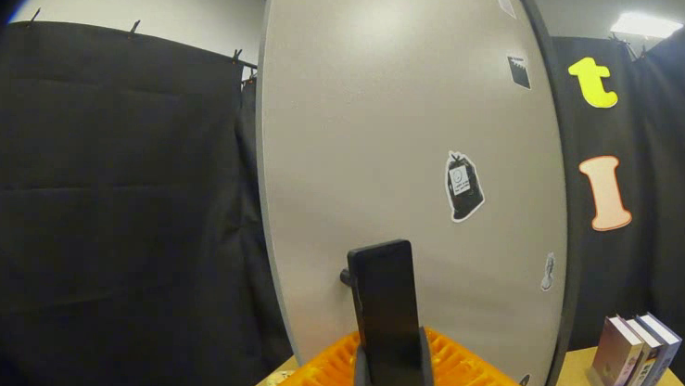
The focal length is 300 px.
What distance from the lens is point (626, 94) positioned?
105.0cm

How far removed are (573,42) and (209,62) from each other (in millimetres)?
2115

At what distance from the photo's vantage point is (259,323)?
1033 millimetres

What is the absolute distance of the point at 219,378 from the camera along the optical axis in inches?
33.45

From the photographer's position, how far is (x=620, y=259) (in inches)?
36.07

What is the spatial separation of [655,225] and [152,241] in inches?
81.34

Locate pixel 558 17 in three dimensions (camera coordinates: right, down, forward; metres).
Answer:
(1.450, -1.516, 1.411)

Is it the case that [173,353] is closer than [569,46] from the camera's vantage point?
Yes

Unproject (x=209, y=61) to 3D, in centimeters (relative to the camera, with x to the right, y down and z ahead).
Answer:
(-67.1, -71.0, 123.8)

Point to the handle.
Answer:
(385, 311)

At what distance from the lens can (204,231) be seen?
1037 mm

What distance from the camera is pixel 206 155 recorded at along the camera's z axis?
113.6 centimetres

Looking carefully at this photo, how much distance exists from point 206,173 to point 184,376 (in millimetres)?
872

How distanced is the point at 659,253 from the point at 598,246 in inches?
13.47

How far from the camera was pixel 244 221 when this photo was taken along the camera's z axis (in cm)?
113.2

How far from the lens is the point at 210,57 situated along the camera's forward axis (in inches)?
48.94

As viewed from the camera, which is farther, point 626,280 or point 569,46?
point 569,46

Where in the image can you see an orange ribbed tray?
(469, 376)

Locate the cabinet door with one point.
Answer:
(404, 135)
